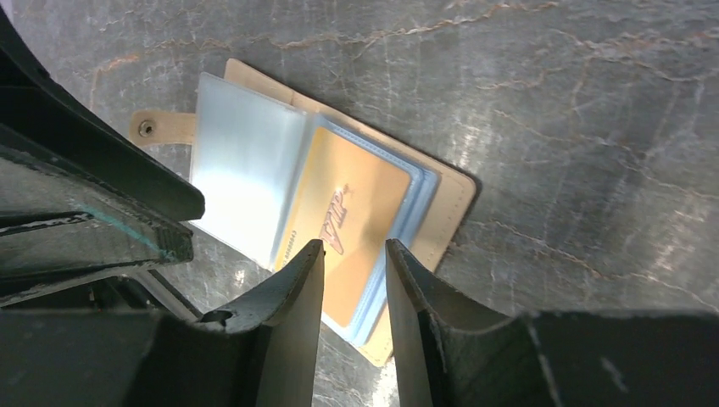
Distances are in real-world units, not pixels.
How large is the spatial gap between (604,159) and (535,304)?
5.8 cm

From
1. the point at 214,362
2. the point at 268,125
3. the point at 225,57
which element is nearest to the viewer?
the point at 214,362

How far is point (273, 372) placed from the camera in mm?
60

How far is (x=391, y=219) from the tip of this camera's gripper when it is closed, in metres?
0.021

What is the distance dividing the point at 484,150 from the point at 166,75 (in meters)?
0.229

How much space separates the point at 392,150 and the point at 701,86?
100 millimetres

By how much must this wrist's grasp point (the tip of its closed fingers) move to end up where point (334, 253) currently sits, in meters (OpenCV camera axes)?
(-0.010, 0.006, 0.028)

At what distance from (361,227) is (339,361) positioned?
8.5 cm

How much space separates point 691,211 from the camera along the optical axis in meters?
0.108

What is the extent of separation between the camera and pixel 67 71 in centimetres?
35.4

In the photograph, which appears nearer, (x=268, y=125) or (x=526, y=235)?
(x=526, y=235)

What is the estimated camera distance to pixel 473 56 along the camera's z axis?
137mm

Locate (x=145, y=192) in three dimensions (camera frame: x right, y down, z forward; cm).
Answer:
(-9.5, -0.5, 16.3)

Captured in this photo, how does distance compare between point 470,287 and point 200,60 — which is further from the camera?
point 200,60

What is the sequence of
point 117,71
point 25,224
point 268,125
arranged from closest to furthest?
point 25,224, point 268,125, point 117,71

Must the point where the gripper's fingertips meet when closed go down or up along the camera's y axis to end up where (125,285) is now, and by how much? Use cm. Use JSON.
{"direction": "down", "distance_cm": 5.8}

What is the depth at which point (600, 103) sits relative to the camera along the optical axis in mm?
117

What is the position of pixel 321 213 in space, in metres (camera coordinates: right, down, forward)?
(-0.017, 0.004, 0.178)

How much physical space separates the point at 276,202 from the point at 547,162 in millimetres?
130

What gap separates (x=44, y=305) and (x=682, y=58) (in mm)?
462

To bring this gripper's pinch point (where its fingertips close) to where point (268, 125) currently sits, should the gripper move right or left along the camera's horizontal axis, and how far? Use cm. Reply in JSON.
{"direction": "left", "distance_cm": 4.4}

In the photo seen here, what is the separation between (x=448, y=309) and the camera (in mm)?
78

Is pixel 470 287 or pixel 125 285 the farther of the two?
pixel 125 285

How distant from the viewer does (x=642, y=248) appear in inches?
4.59

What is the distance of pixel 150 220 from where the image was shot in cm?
12.9

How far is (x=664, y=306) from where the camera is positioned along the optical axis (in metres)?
0.115

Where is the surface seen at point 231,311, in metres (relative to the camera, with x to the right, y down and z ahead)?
(-0.027, 0.022, 0.077)
